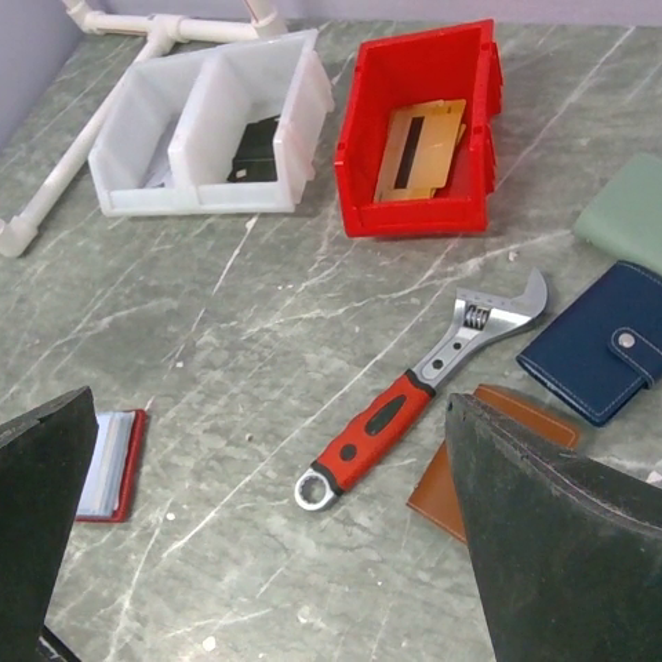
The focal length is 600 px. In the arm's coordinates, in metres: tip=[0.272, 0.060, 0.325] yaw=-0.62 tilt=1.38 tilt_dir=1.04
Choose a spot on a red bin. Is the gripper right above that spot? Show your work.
Red bin: pixel (413, 219)
Going straight down, the gripper lands at: (470, 560)
Offset right in the picture: about -0.006 m
Offset up in the picture: about 0.265 m
Picture right, in the arm's axes = (cos(yaw), sin(yaw)) = (cos(-0.62), sin(-0.62)) = (0.814, -0.581)
Picture up, in the arm's axes = (-sin(yaw), cos(yaw)) = (0.581, 0.814)
Move = offset right * picture right + offset up * picture up = -0.006 * (0.814, -0.581) + 0.265 * (0.581, 0.814) = (0.149, 0.219) m
Target = tip + move = (0.272, 0.060) + (0.149, 0.219) = (0.421, 0.279) m
Distance to move = sqrt(0.149^2 + 0.219^2) = 0.265 m
Lined up (within 0.02 m)? 0.265 >= 0.02, so no
